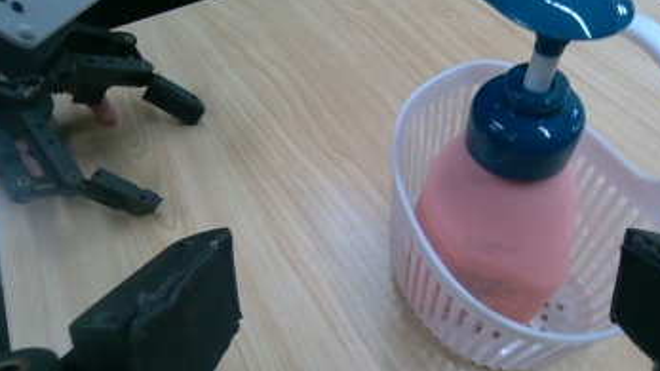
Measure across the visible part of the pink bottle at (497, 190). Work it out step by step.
Actual size ≈ 5.7 cm
Edges: (426, 181), (575, 200)
Apparent size = √((575 − 426)² + (200 − 181)²) = 150 px
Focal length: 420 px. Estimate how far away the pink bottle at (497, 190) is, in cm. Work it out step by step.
Depth = focal length × actual size / apparent size = 420 × 5.7 / 150 = 16.0 cm
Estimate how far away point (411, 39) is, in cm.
37.6
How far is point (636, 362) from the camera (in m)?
0.217
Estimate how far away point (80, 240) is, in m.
0.265
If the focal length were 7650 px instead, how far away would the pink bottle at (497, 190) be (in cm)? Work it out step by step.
Depth = focal length × actual size / apparent size = 7650 × 5.7 / 150 = 290.7 cm
